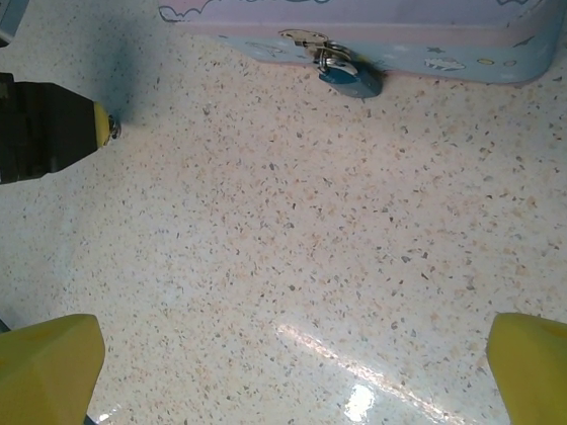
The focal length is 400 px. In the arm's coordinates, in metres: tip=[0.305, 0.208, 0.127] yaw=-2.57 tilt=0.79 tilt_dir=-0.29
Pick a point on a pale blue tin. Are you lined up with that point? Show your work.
Pale blue tin: pixel (388, 0)
Going straight down, the gripper lands at: (427, 278)
Error right in the picture: about 0.012 m, ignoring height (the point only appears left of the landing spot because of the viewpoint)
Error up in the picture: about 0.099 m
Picture right, in the arm's axes = (cos(yaw), sin(yaw)) = (cos(-2.57), sin(-2.57)) = (-0.841, -0.541)
Picture up, in the arm's axes = (-sin(yaw), cos(yaw)) = (0.541, -0.841)
Move = error right * picture right + error up * picture up = 0.012 * (-0.841, -0.541) + 0.099 * (0.541, -0.841) = (0.043, -0.090) m
Target = tip + move = (0.305, 0.208) + (0.043, -0.090) = (0.348, 0.118) m
Length of the move = sqrt(0.043^2 + (-0.090)^2) = 0.100 m
Lined up (within 0.02 m)? 0.100 >= 0.02, so no
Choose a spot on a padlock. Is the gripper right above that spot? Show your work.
Padlock: pixel (350, 78)
Going straight down, the gripper lands at: (427, 278)
Error right in the picture: about -0.024 m
Error up in the picture: about 0.095 m
Picture right, in the arm's axes = (cos(yaw), sin(yaw)) = (cos(-2.57), sin(-2.57)) = (-0.841, -0.541)
Picture up, in the arm's axes = (-sin(yaw), cos(yaw)) = (0.541, -0.841)
Move = error right * picture right + error up * picture up = -0.024 * (-0.841, -0.541) + 0.095 * (0.541, -0.841) = (0.072, -0.067) m
Target = tip + move = (0.305, 0.208) + (0.072, -0.067) = (0.377, 0.141) m
Length of the move = sqrt(0.072^2 + (-0.067)^2) = 0.098 m
Lined up (within 0.02 m)? 0.098 >= 0.02, so no
